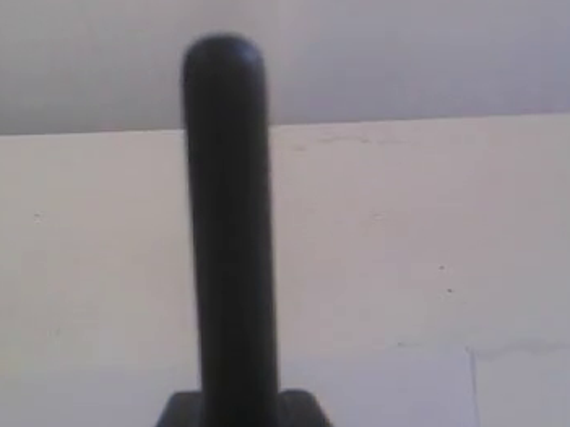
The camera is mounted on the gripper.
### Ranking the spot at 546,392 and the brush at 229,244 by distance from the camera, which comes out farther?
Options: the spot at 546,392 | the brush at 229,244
the spot at 546,392

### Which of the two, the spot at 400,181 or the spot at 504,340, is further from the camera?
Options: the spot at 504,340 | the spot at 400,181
the spot at 400,181

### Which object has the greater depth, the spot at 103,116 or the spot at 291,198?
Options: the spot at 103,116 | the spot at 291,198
the spot at 103,116

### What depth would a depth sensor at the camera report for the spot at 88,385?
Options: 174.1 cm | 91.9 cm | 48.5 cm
48.5 cm

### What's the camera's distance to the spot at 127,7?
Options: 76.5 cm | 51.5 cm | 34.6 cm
76.5 cm

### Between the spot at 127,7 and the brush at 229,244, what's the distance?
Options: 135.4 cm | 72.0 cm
72.0 cm

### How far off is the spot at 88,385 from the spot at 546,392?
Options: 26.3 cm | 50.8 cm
26.3 cm

